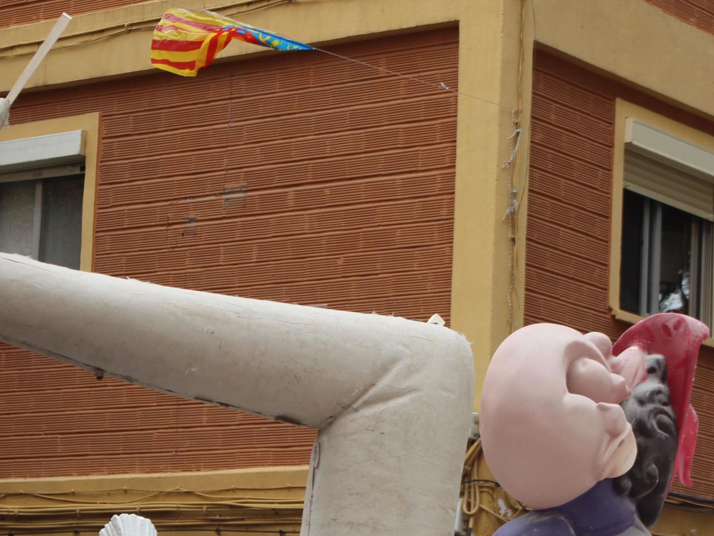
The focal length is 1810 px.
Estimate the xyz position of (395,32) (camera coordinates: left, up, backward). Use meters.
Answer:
(-0.23, 1.40, -10.84)

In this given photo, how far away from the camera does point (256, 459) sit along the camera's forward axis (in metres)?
10.9

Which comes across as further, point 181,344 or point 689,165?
point 689,165

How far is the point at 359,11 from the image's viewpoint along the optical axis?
1094cm

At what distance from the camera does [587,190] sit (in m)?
11.1

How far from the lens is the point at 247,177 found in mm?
11307

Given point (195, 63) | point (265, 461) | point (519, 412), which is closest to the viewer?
point (519, 412)

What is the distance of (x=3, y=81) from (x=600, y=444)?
27.9ft

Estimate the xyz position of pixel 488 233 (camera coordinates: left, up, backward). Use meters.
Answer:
(-0.74, 0.20, -10.30)

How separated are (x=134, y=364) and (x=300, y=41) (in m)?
6.57

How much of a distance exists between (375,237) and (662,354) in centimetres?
591

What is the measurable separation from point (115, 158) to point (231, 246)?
114cm

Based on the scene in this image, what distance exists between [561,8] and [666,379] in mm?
6352

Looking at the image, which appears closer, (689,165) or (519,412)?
(519,412)

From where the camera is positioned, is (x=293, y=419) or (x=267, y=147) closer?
(x=293, y=419)

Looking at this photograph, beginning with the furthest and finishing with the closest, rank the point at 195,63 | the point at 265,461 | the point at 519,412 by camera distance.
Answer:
the point at 265,461 → the point at 195,63 → the point at 519,412

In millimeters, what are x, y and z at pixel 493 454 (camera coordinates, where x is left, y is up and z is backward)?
(-345, -472, -4587)

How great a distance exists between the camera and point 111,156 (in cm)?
1184

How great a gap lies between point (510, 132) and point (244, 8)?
202 centimetres

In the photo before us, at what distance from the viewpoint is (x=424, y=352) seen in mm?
4882

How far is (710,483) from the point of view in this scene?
38.1ft

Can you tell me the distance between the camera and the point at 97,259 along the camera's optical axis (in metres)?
11.8

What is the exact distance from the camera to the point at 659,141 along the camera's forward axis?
11.6m
